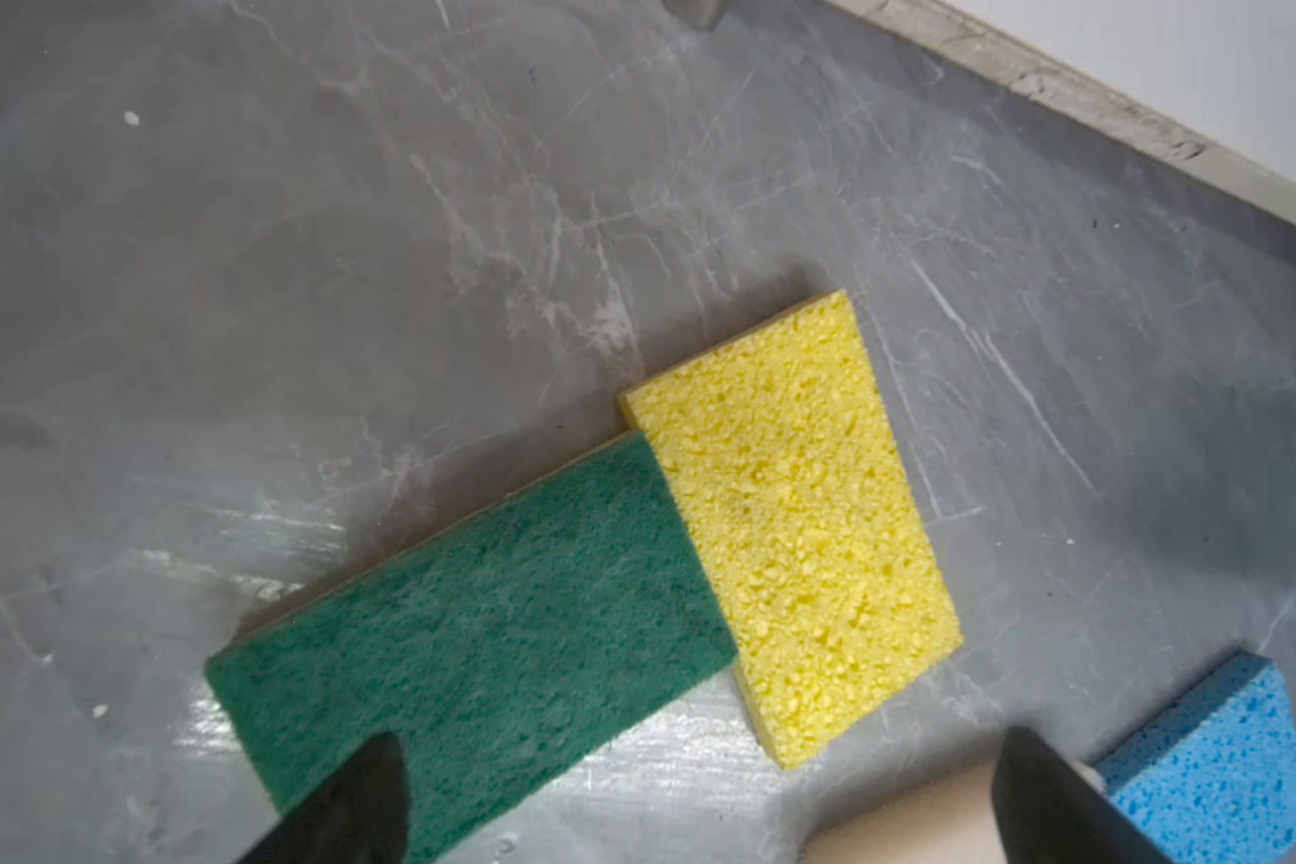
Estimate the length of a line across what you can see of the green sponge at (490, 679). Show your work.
Real span ~ 6.7 cm
Edges: (418, 545), (546, 781)
Apparent span = sqrt((546 - 418)**2 + (781 - 545)**2) = 268 px
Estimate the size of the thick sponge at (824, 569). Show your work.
Real span ~ 11.8 cm
Edges: (731, 342), (880, 704)
Apparent span = sqrt((880 - 731)**2 + (704 - 342)**2) = 391 px
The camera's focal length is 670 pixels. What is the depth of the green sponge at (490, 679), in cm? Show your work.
Depth = focal length * real span / apparent span = 670 * 6.7 / 268 = 16.8 cm
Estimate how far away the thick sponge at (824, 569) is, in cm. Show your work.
Depth = focal length * real span / apparent span = 670 * 11.8 / 391 = 20.2 cm
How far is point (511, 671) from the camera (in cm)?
17.0
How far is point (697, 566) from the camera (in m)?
0.19
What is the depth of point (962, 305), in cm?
24.4
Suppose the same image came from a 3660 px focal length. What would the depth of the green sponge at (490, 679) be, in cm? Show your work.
Depth = focal length * real span / apparent span = 3660 * 6.7 / 268 = 91.5 cm
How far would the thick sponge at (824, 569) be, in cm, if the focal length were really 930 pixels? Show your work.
Depth = focal length * real span / apparent span = 930 * 11.8 / 391 = 28.1 cm
